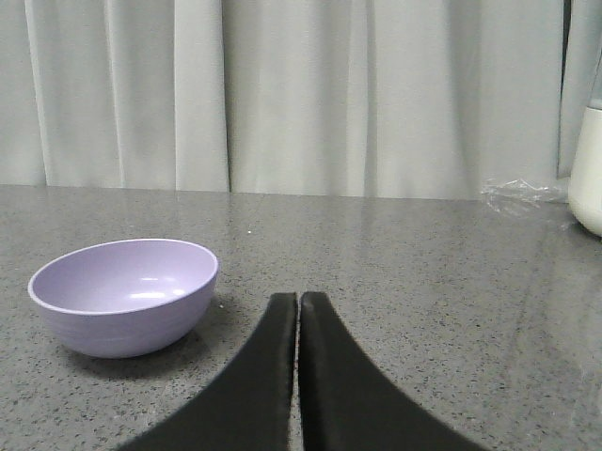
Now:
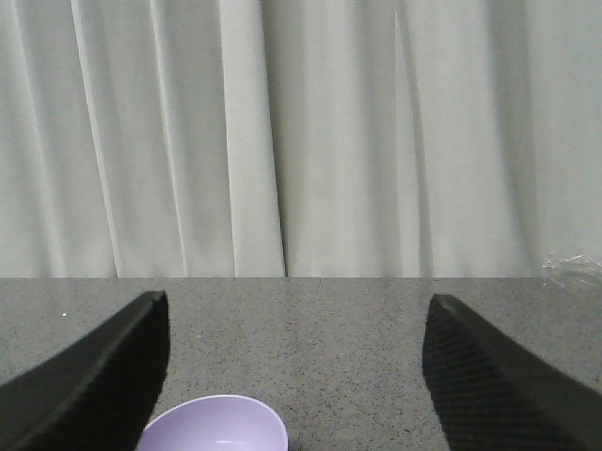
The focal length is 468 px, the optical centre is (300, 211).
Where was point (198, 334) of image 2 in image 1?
[132, 225]
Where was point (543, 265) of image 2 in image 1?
[481, 190]
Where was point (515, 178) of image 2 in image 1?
[460, 100]
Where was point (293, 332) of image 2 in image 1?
[232, 226]
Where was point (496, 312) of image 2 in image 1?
[434, 219]
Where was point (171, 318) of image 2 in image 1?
[103, 214]
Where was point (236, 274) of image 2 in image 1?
[177, 187]
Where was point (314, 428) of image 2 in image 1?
[248, 287]
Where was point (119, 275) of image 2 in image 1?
[49, 183]
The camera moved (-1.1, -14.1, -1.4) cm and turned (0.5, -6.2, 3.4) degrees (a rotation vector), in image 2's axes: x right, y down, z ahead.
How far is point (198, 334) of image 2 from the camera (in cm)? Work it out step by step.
In image 1: (132, 225)
Lens distortion: small
Corrected for the turn = (132, 225) rotated by (-0.5, 6.2, -3.4) degrees = (188, 237)
Shift in y = 237 − 334 = -97 px
Pixels from centre = 237 − 211 = 26 px
Depth = (focal length × move down − pixels from centre × move ahead) / shift = (468 × (-14.1) − 26 × (-1.4)) / (-97) = (-6598.8 − (-36.4)) / (-97) = -6562.4 / (-97) = 67.7 cm
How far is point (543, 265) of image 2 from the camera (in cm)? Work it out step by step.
In image 1: (481, 190)
Lens distortion: small
Corrected for the turn = (481, 190) rotated by (-0.5, 6.2, -3.4) degrees = (540, 180)
Shift in y = 180 − 265 = -85 px
Pixels from centre = 180 − 211 = -31 px
Depth = (focal length × move down − pixels from centre × move ahead) / shift = (468 × (-14.1) − (-31) × (-1.4)) / (-85) = (-6598.8 − 43.4) / (-85) = -6642.2 / (-85) = 78.1 cm
